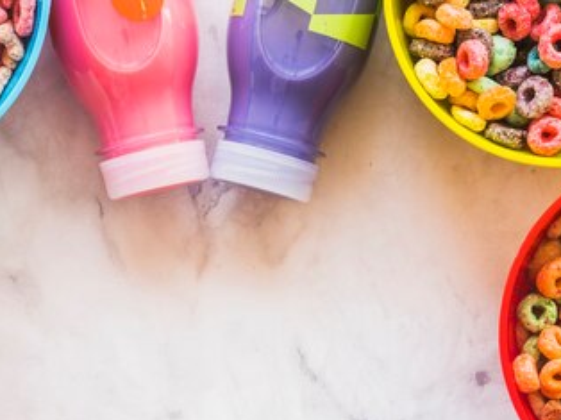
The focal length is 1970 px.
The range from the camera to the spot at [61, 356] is 784 millimeters.
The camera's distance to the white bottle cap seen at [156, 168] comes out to 746 millimeters.
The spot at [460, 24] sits 725 millimeters from the camera.
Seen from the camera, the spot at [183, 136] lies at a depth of 752 millimeters.
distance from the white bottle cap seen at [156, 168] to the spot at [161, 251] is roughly 48 millimeters
